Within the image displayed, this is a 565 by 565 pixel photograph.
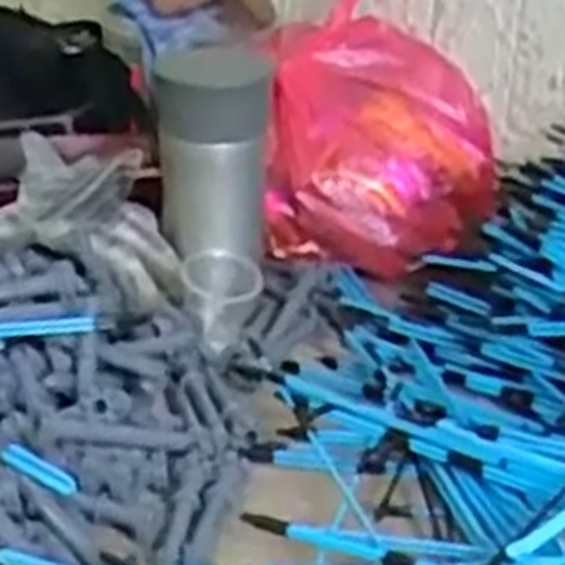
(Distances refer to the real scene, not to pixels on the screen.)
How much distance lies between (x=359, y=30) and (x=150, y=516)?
1.429ft

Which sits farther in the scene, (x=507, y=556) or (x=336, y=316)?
(x=336, y=316)

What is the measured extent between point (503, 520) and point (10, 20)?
27.03 inches

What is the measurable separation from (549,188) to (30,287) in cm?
31.8

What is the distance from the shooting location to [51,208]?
2.599ft

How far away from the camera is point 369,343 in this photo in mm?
768

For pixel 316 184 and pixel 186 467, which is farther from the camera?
pixel 316 184

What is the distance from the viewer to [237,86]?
752 millimetres

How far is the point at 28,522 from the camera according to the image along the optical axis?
22.77 inches

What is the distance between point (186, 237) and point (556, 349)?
0.815 feet

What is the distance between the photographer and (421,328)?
77.0 centimetres

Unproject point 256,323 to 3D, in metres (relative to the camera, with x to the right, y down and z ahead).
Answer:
(-0.017, 0.027, 0.803)

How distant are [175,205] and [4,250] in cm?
12.4

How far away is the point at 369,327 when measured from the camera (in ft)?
2.569

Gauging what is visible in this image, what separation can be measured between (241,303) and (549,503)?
0.292m

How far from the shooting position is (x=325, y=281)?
83.5cm

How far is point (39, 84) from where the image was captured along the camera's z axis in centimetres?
99.4

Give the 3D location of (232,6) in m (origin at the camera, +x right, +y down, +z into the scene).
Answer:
(-0.042, -0.228, 1.045)

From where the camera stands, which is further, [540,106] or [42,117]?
[42,117]

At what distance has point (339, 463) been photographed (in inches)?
25.33

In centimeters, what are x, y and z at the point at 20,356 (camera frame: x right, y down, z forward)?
(-14.3, 4.0, 66.4)

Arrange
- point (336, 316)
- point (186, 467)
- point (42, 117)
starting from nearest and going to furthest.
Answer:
point (186, 467), point (336, 316), point (42, 117)

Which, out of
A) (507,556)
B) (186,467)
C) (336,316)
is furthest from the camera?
(336,316)
